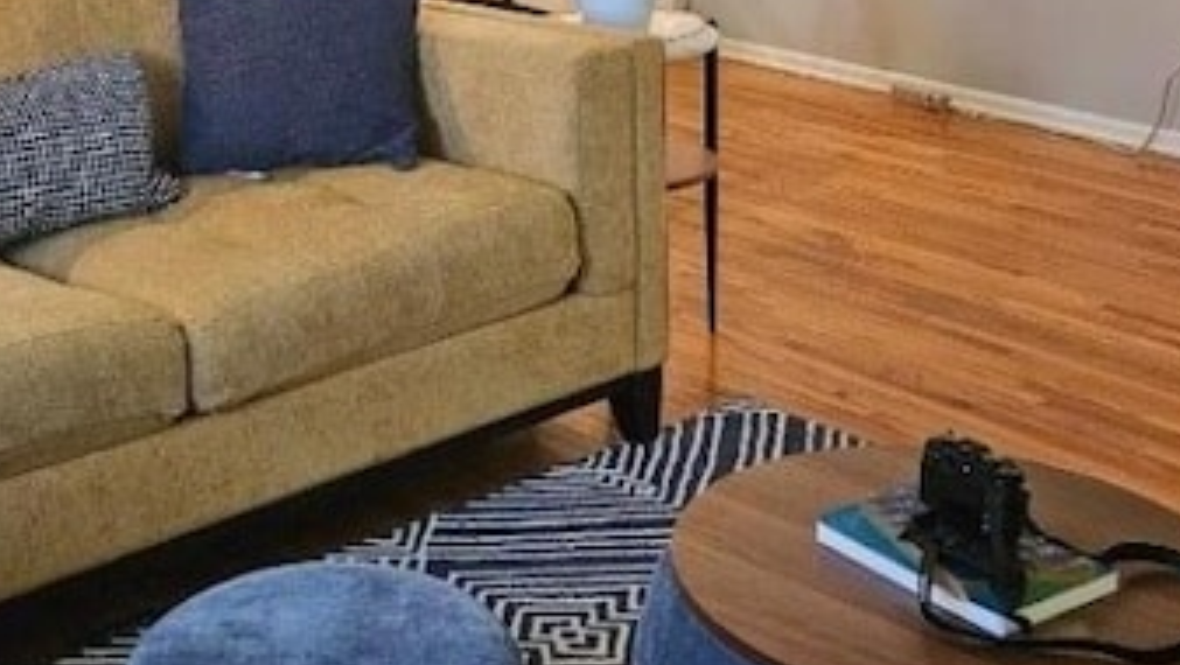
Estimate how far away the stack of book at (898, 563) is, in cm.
185.3
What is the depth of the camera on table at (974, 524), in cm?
186.2
